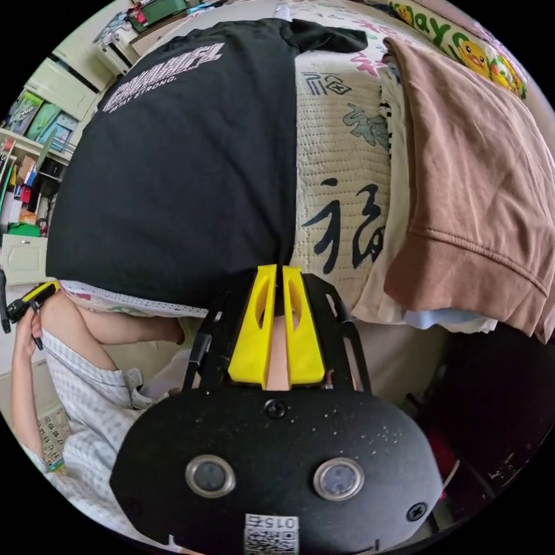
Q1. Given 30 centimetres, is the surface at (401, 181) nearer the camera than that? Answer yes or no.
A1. Yes

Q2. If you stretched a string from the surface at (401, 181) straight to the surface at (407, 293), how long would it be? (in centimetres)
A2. That's roughly 12.3 centimetres.

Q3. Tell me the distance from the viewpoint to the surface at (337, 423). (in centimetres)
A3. 4.0 centimetres, roughly.

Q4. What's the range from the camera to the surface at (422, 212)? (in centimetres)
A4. Roughly 10.8 centimetres.

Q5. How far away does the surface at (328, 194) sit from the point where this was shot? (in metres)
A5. The camera is 0.193 metres from the surface at (328, 194).

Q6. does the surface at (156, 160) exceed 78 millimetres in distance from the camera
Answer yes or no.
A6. Yes

